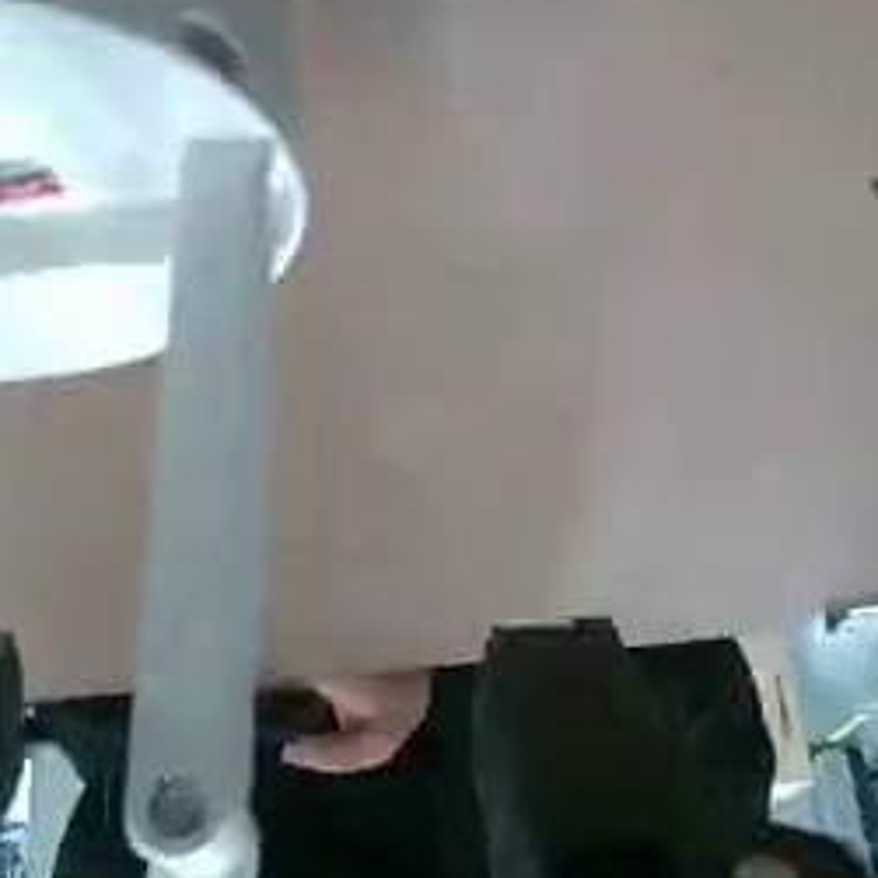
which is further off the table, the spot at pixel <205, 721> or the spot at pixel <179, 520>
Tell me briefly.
The spot at pixel <205, 721> is higher.
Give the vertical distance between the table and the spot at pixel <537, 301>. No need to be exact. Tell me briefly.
It's 0 centimetres up.
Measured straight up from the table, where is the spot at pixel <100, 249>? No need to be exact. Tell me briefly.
It's 3 centimetres up.
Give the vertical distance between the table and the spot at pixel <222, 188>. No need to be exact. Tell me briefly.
Its height is 4 centimetres.
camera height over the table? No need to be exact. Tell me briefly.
It's 15 centimetres up.
